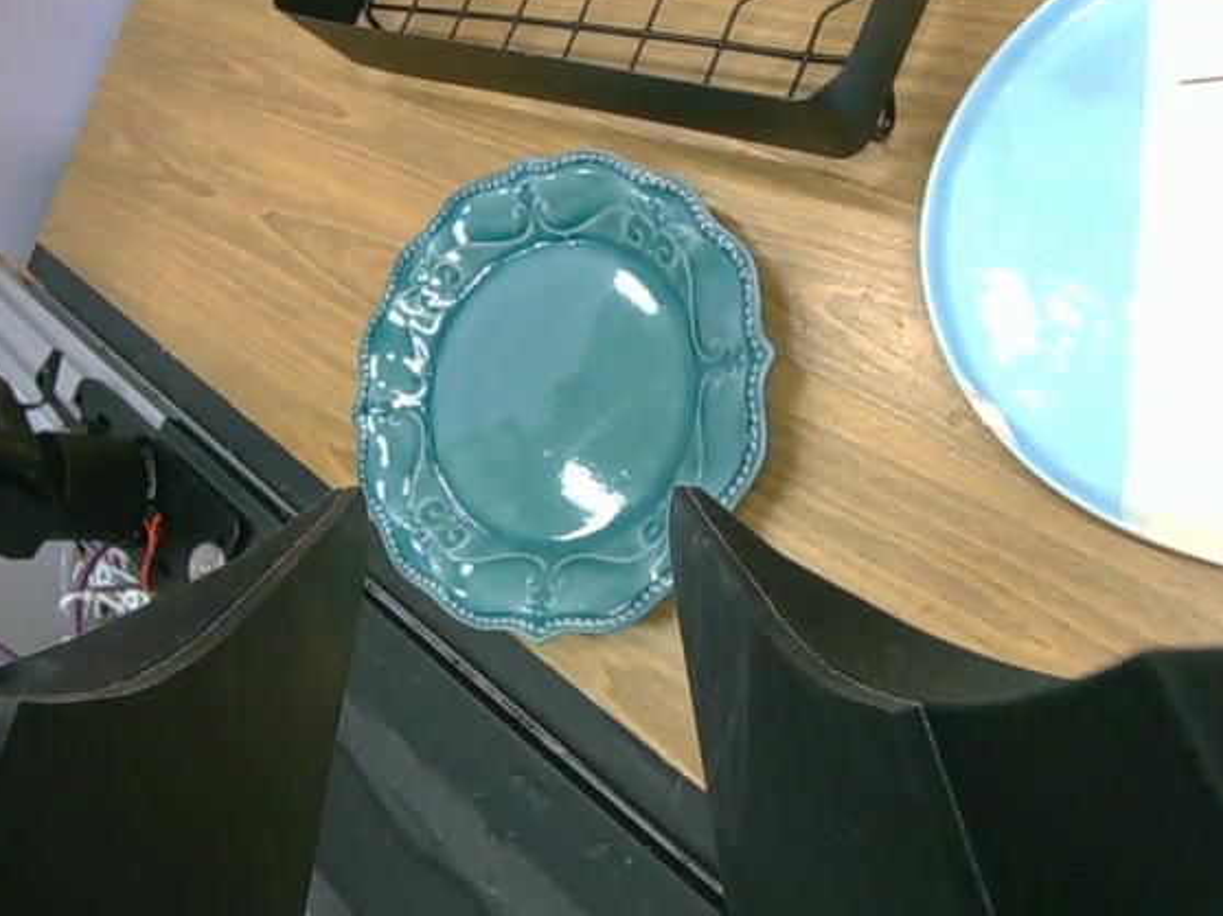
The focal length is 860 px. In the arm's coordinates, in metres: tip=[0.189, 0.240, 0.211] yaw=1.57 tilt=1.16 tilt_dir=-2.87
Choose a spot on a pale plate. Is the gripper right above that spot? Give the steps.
Pale plate: pixel (1086, 193)
Going straight down, the gripper lands at: (819, 544)
Error right in the image ≈ 0.097 m
Error up in the image ≈ 0.109 m
Image right, in the arm's axes = (cos(yaw), sin(yaw)) = (cos(1.57), sin(1.57)) = (0.001, 1.000)
Image up, in the arm's axes = (-sin(yaw), cos(yaw)) = (-1.000, 0.001)
Move = error right × image right + error up × image up = 0.097 × (0.001, 1.000) + 0.109 × (-1.000, 0.001) = (-0.109, 0.097) m
New position = tip + move = (0.189, 0.240) + (-0.109, 0.097) = (0.080, 0.337) m
Distance to move = √((-0.109)² + 0.097²) = 0.146 m
Lined up (within 0.02 m)? 0.146 ≥ 0.02, so no
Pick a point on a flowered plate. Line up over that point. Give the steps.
Flowered plate: pixel (570, 356)
Going straight down, the gripper lands at: (819, 544)
Error right in the image ≈ -0.098 m
Error up in the image ≈ 0.083 m
Image right, in the arm's axes = (cos(yaw), sin(yaw)) = (cos(1.57), sin(1.57)) = (0.001, 1.000)
Image up, in the arm's axes = (-sin(yaw), cos(yaw)) = (-1.000, 0.001)
Move = error right × image right + error up × image up = -0.098 × (0.001, 1.000) + 0.083 × (-1.000, 0.001) = (-0.083, -0.098) m
New position = tip + move = (0.189, 0.240) + (-0.083, -0.098) = (0.106, 0.142) m
Distance to move = √((-0.083)² + (-0.098)²) = 0.128 m
Lined up already (within 0.02 m)? 0.128 ≥ 0.02, so no
